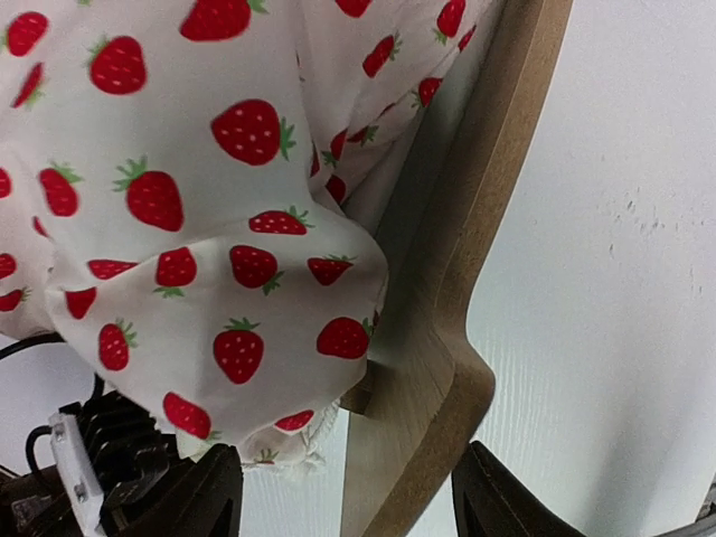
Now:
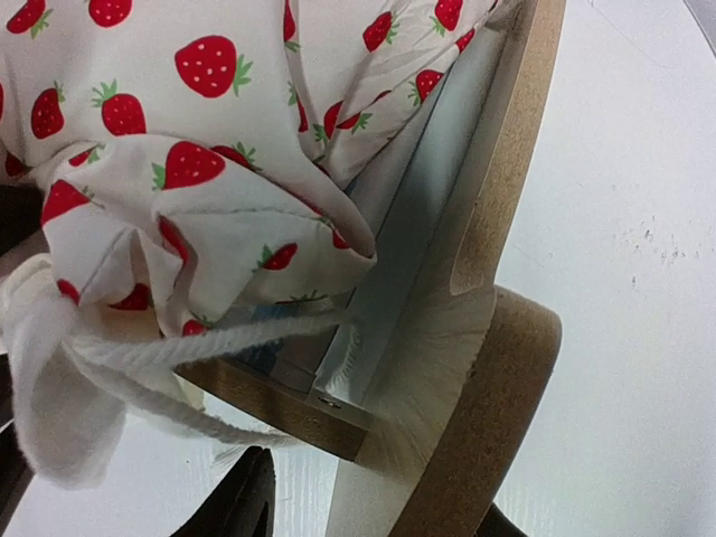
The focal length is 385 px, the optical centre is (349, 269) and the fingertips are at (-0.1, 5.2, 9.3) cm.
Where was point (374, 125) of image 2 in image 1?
[380, 136]
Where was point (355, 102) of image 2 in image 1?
[362, 120]
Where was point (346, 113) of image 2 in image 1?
[353, 131]
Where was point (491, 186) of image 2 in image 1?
[475, 218]
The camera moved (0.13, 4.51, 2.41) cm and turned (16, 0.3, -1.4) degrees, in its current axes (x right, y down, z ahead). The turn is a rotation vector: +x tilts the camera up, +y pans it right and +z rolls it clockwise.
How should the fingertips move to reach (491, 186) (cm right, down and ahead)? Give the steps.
Match in image 1: (475, 218)
Lens distortion: small
With the camera's turn undone = (475, 218) rotated by (-16, -0.3, 1.4) degrees = (473, 329)
Disparity in y = 329 - 186 = 143 px
Pixels from centre = 329 - 269 = 60 px
Depth = (focal length · move down - pixels from centre · move ahead) / disparity = (385 · 4.51 - 60 · 2.41) / 143 = (1736.35 - 144.6) / 143 = 1591.75 / 143 = 11.1 cm
Right of the camera ≈ 4.4 cm
Down from the camera ≈ -2.6 cm
Offset = (right, down, depth) - fingertips = (4.4, -2.6, 11.1) - (-0.1, 5.2, 9.3) = (4.5, -7.8, 1.8) cm
Would closing now pinch that exact spot? no
